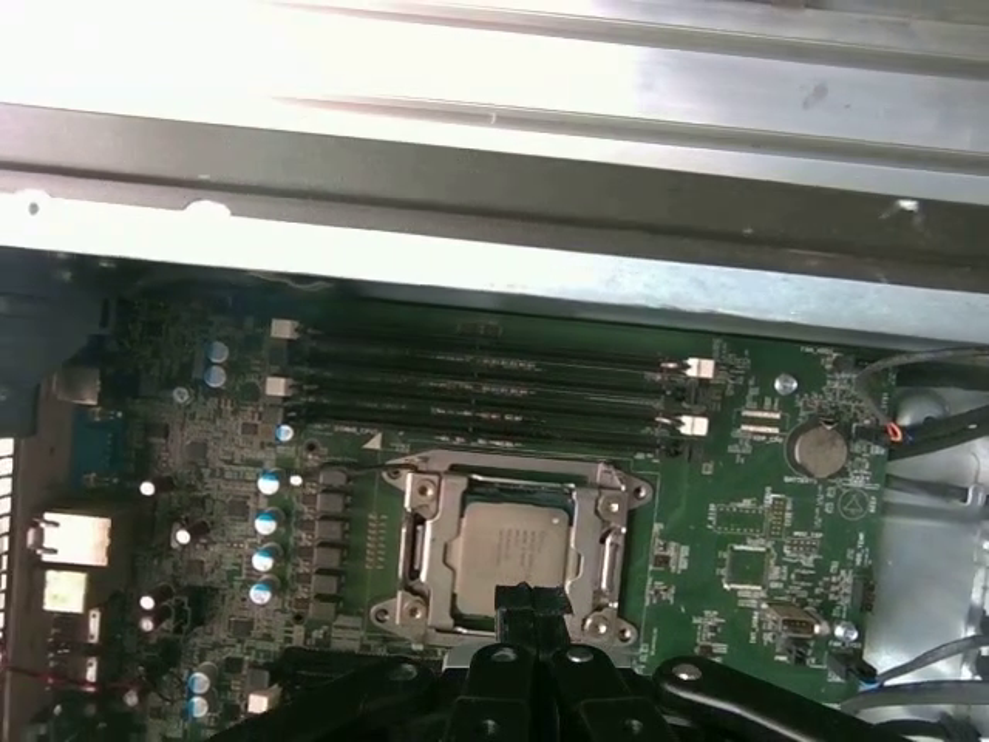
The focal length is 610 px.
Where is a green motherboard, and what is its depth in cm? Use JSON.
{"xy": [297, 408], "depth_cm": 22.6}
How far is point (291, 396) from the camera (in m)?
0.222
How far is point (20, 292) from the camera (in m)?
0.153
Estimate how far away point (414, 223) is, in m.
0.084
